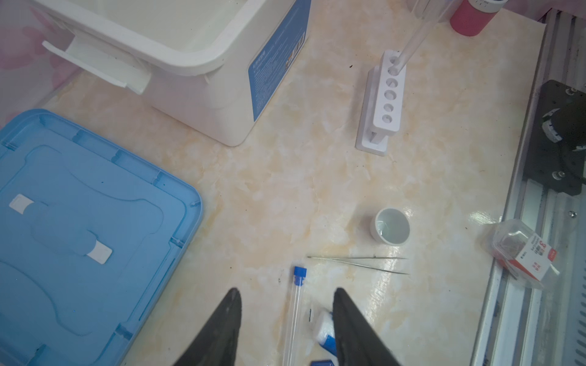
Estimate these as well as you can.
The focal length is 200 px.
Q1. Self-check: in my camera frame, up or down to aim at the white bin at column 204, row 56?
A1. up

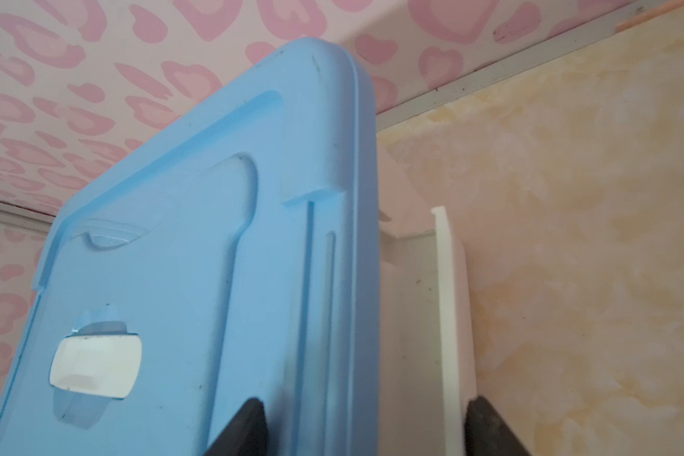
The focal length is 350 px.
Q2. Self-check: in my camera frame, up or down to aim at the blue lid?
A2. up

